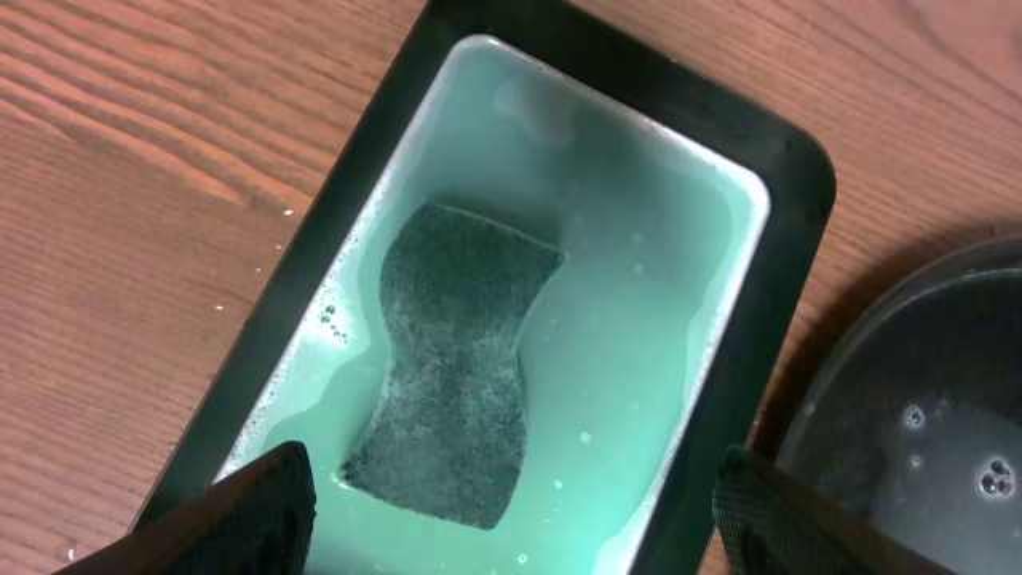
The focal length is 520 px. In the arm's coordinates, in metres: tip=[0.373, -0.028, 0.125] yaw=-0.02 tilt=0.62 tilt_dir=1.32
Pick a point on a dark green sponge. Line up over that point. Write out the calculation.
Dark green sponge: at (435, 462)
Going straight down, the gripper lands at: (467, 416)
Offset right in the picture: about -0.011 m
Offset up in the picture: about -0.016 m
Picture right, in the arm's axes = (cos(yaw), sin(yaw)) = (cos(-0.02), sin(-0.02)) = (1.000, -0.020)
Picture up, in the arm's axes = (-sin(yaw), cos(yaw)) = (0.020, 1.000)
Move = offset right * picture right + offset up * picture up = -0.011 * (1.000, -0.020) + (-0.016) * (0.020, 1.000) = (-0.011, -0.016) m
Target = tip + move = (0.373, -0.028) + (-0.011, -0.016) = (0.362, -0.044) m
Length of the move = sqrt((-0.011)^2 + (-0.016)^2) = 0.019 m
Lined up to begin with (within 0.02 m)? 0.019 < 0.02, so yes
